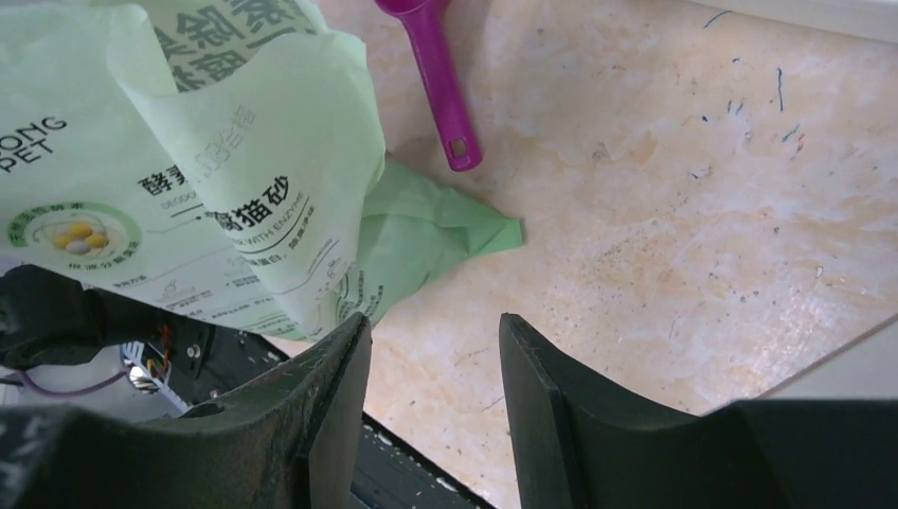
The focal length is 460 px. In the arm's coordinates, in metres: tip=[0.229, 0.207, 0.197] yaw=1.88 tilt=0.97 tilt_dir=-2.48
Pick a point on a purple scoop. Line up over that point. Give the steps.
Purple scoop: at (463, 137)
Going straight down, the gripper lands at: (563, 291)
Error right in the picture ≈ -0.063 m
Error up in the picture ≈ 0.107 m
Picture right, in the arm's axes = (cos(yaw), sin(yaw)) = (cos(1.88), sin(1.88)) = (-0.304, 0.953)
Picture up, in the arm's axes = (-sin(yaw), cos(yaw)) = (-0.953, -0.304)
Move = error right × picture right + error up × picture up = -0.063 × (-0.304, 0.953) + 0.107 × (-0.953, -0.304) = (-0.083, -0.093) m
Target = tip + move = (0.229, 0.207) + (-0.083, -0.093) = (0.146, 0.114) m
Length of the move = √((-0.083)² + (-0.093)²) = 0.125 m
Lined up before the move (within 0.02 m)? 0.125 ≥ 0.02, so no
